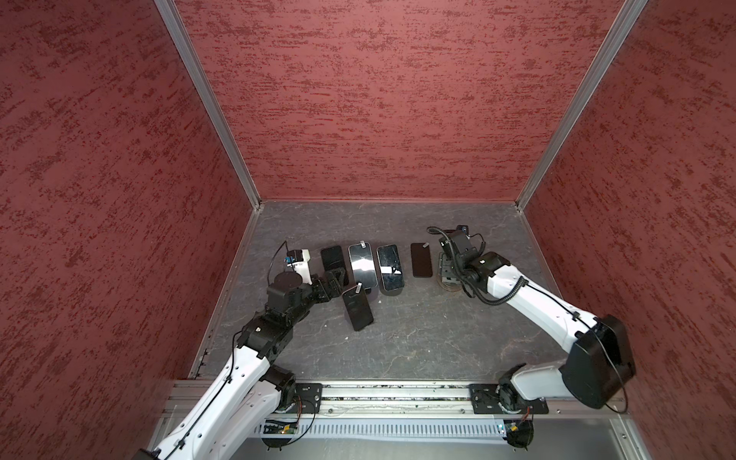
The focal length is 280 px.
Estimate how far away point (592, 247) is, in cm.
86.8
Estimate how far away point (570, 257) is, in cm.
96.5
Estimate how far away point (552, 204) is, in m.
1.066
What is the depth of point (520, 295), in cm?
51.8
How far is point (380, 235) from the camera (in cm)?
112.4
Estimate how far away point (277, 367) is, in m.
0.696
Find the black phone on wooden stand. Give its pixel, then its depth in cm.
(332, 259), 91.6 cm
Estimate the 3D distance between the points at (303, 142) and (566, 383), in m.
1.001
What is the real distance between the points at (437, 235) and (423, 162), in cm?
29.8
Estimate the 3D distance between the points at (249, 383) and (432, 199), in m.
0.998
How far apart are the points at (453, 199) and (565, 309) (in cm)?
84.0
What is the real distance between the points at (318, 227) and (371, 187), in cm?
28.3
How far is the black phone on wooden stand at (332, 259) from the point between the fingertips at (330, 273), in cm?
14.3
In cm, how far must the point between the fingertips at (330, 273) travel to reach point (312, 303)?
12.9
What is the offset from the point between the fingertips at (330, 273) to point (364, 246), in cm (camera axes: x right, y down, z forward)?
9.1, -6.8, 13.0
